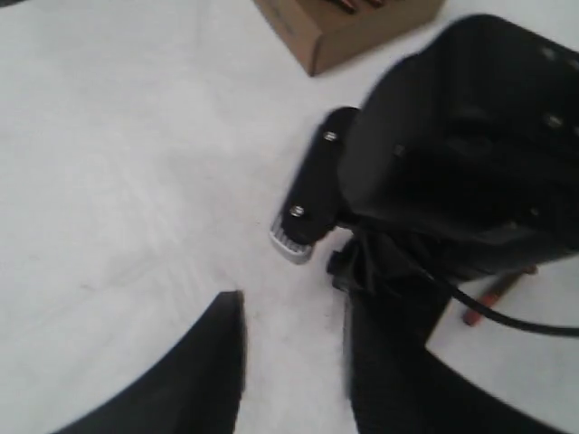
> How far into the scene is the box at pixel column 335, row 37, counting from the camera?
Roughly 39.1 cm from the viewpoint.
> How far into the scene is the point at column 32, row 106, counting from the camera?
Roughly 36.1 cm from the viewpoint.
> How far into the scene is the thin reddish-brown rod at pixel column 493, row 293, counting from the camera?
Roughly 33.8 cm from the viewpoint.
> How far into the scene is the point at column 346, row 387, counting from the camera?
Roughly 30.3 cm from the viewpoint.
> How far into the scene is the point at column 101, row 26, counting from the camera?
Roughly 40.0 cm from the viewpoint.
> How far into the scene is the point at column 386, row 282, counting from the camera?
Roughly 23.2 cm from the viewpoint.
